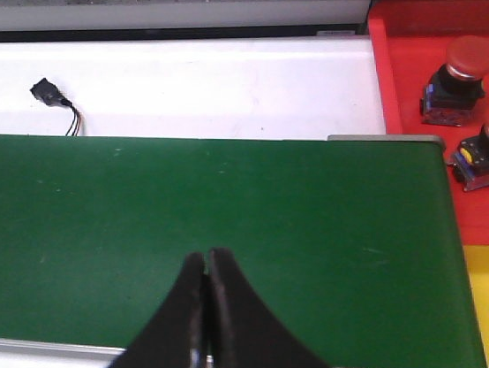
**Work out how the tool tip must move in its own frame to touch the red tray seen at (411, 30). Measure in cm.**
20.0 cm right, 4.6 cm up, 33.8 cm forward.

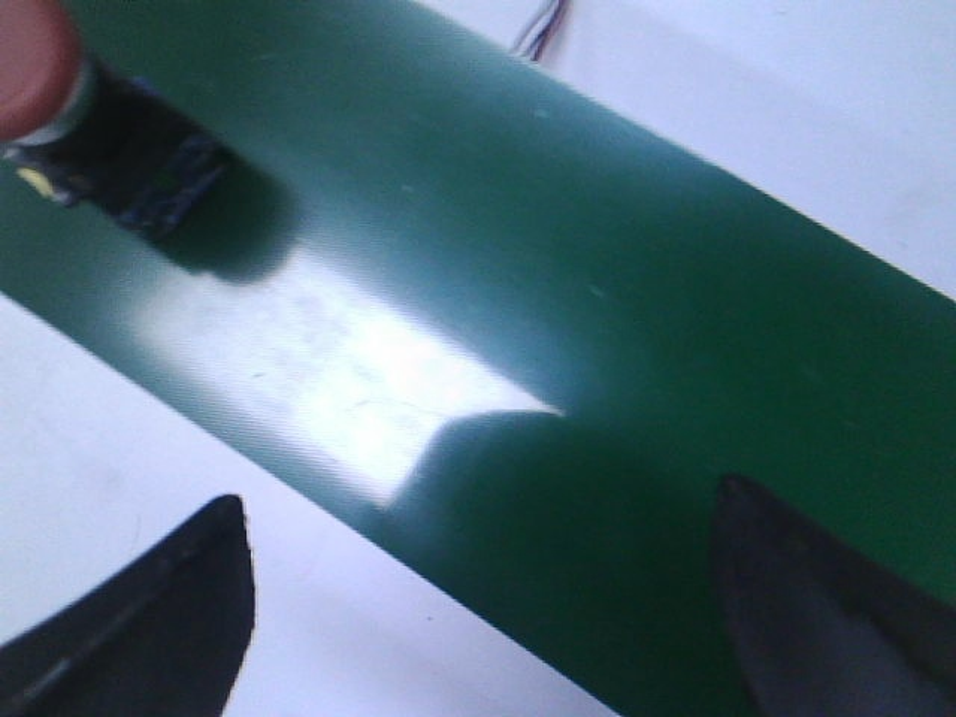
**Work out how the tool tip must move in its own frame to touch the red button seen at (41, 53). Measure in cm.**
8.4 cm left, 7.3 cm up, 5.3 cm forward.

